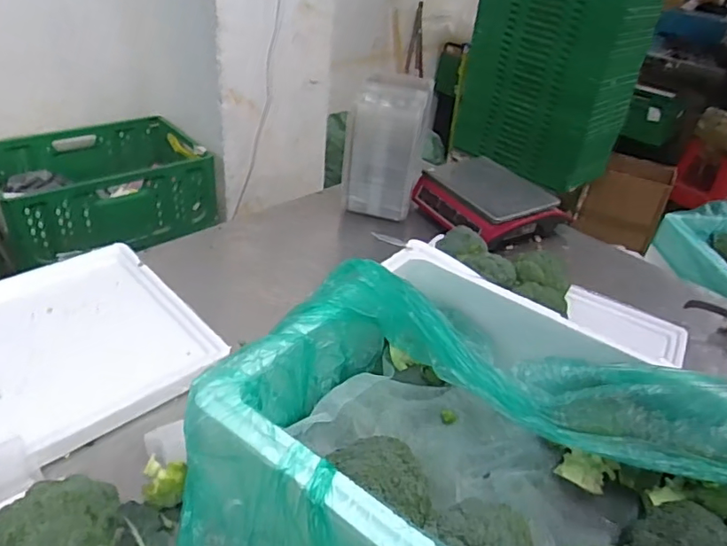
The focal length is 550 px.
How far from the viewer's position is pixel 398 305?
648mm

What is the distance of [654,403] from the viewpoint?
58.0 centimetres

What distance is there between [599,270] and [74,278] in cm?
121.1

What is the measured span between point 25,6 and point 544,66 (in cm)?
167.8

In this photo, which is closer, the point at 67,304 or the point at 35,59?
the point at 67,304

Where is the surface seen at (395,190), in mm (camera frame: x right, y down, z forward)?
(77, -196, 1297)

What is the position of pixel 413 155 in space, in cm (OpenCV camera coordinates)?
(11.4, -26.7, 124.6)

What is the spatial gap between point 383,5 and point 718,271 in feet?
5.907

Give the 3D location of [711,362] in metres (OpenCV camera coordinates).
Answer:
(0.675, 0.173, 1.062)

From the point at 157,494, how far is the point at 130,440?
0.426 feet

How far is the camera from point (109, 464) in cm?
76.7

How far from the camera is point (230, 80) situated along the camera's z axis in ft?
5.309

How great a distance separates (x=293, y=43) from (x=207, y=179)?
1.684 feet

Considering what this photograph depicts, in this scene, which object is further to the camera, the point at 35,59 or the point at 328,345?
the point at 35,59

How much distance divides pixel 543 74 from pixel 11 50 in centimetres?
173.8

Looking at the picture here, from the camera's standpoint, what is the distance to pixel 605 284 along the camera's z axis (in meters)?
1.387

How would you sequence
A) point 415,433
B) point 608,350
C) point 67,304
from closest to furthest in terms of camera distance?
point 608,350, point 415,433, point 67,304

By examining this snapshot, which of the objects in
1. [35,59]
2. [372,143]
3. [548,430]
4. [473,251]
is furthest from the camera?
[35,59]

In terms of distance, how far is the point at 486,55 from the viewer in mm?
2156

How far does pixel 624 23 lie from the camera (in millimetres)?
1828

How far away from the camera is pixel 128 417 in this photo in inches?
31.53

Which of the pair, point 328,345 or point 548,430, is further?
point 328,345

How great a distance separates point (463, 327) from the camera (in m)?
0.702
